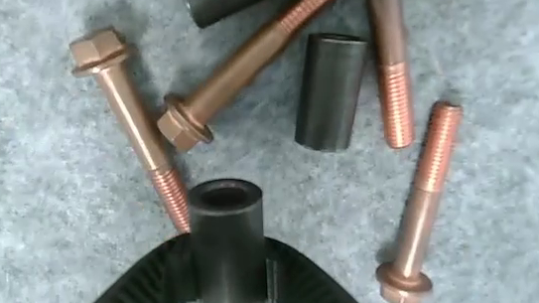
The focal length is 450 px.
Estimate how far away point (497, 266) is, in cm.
18.1
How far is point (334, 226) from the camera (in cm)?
17.1
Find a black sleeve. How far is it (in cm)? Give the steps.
Pixel: (226, 232)
Opposite edges: (195, 256), (265, 251)
Apparent size = √((265 − 195)² + (256 − 251)²) = 70 px
Real size ≈ 1.8 cm
Distance = focal length × real size ÷ apparent size = 450 × 1.8 ÷ 70 = 11.6 cm
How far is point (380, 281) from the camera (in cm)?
17.1
